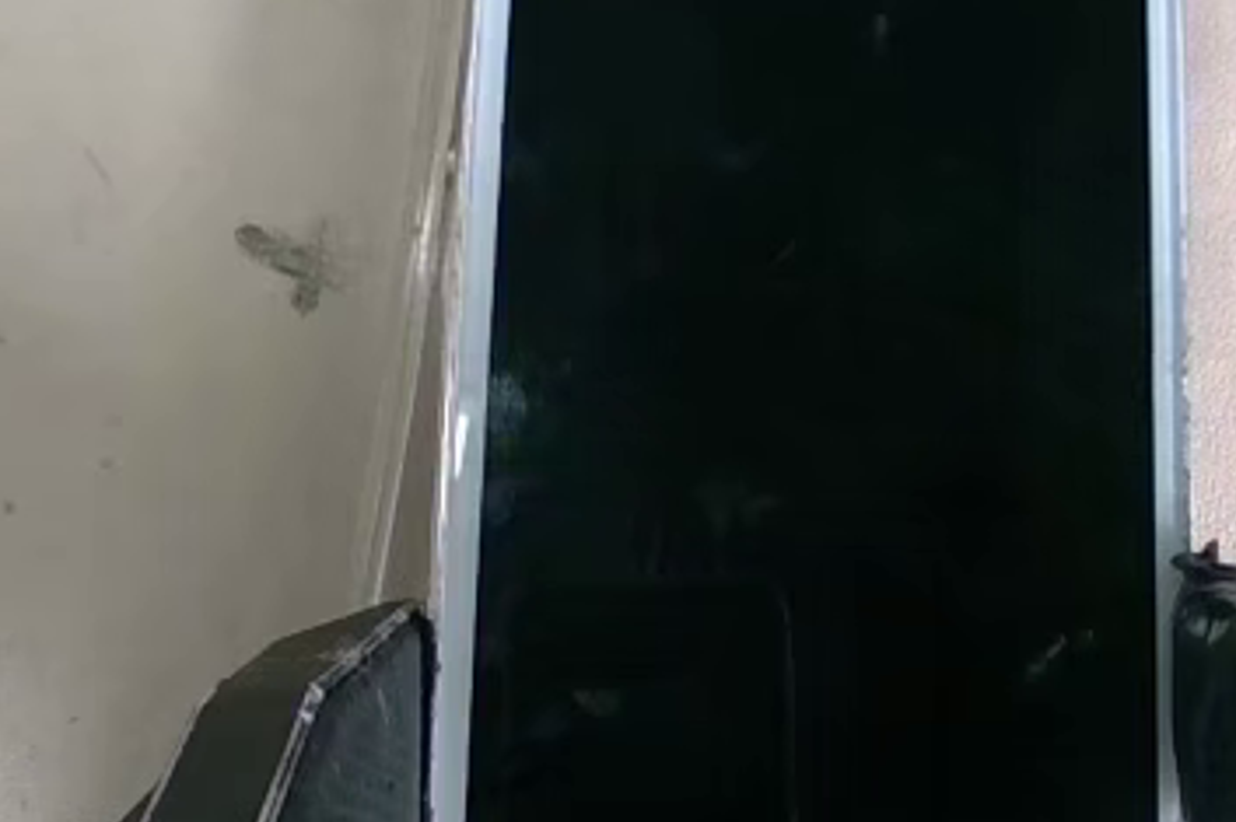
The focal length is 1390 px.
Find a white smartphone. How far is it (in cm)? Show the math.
Location: (807, 452)
Edges: (439, 477), (1185, 477)
Apparent span = 1185 - 439 = 746 px
Actual span ≈ 5.5 cm
Distance from the camera = focal length * actual span / apparent span = 1390 * 5.5 / 746 = 10.2 cm
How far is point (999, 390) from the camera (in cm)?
10.1
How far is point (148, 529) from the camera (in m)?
0.114
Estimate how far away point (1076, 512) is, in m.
0.100
